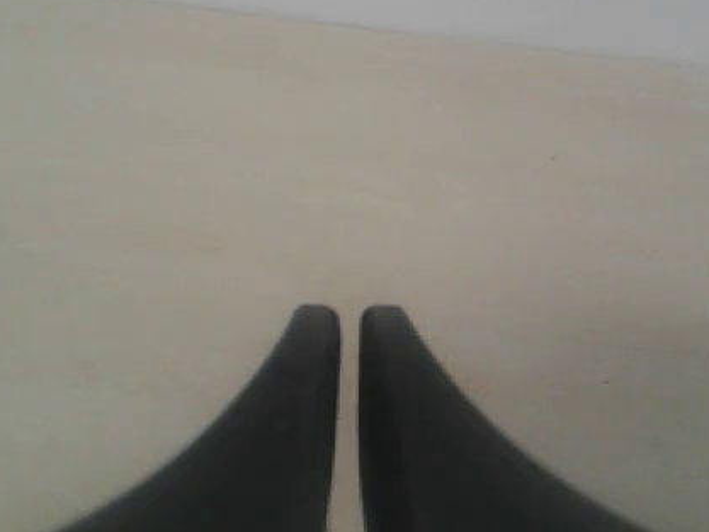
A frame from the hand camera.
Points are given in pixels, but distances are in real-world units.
How much is the distance from point [618, 228] to point [544, 232]? Use a full sentence.
Measured point to point, point [618, 228] and point [544, 232] are 4.6 centimetres apart.

Please report the distance between the lens and point [113, 286]. Use a full sentence.
The depth of point [113, 286] is 41.1 centimetres.

distance from camera to point [582, 356]? Use a full sentence.
As far as I can tell, point [582, 356] is 40.3 centimetres from the camera.

Depth estimate for point [544, 232], please. Use a full sentence.
Point [544, 232] lies at roughly 47.8 centimetres from the camera.

I want to know how far point [80, 486] is from the camera. Use a full sentence.
Measured from the camera, point [80, 486] is 32.6 centimetres away.

Which of these is closer to the viewer: point [516, 497] or point [618, 228]? Use a full sentence.
In the comparison between point [516, 497] and point [618, 228], the closer to the camera is point [516, 497].

Estimate depth: point [92, 495]. Use a full sentence.
The z-distance from the camera to point [92, 495] is 32.4 centimetres.

What is the true 3D distance from point [92, 495] to point [516, 497]? Use a full sentence.
From point [92, 495] to point [516, 497] it is 28.6 centimetres.

